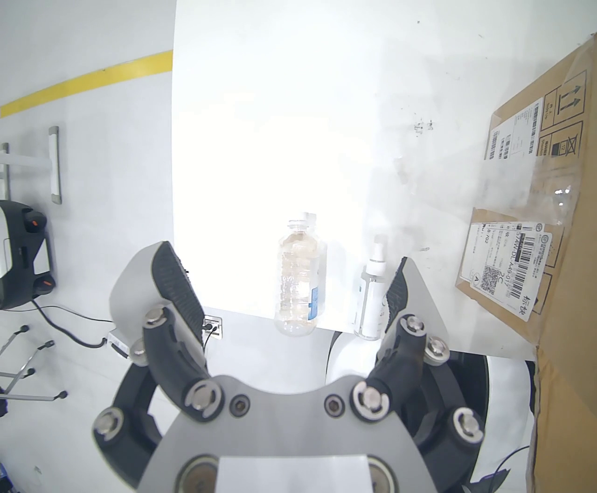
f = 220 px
Checking: how far is the spray bottle seen at (373, 290) from my camera right now (cm)? Round it. Just the number.
31

What's the distance from my viewpoint to the spot at pixel (177, 271) (cm)? Round it. Just the number.
11

What depth would a depth sensor at the camera report for the spot at pixel (290, 27) (cm)? Round it. Just the number.
31

What's the camera's distance to the spot at pixel (419, 26) (cm)? Round it. Just the number.
27

How far off is the spot at pixel (336, 101) from whoever took this picture (cm)? Round it. Just the number.
31

Of the spot at pixel (307, 279) and the spot at pixel (139, 244), which has the smaller depth?
spot at pixel (307, 279)

how far the spot at pixel (307, 279) from the spot at pixel (139, 244)
I need it in cm. Round it. Just the number.
125

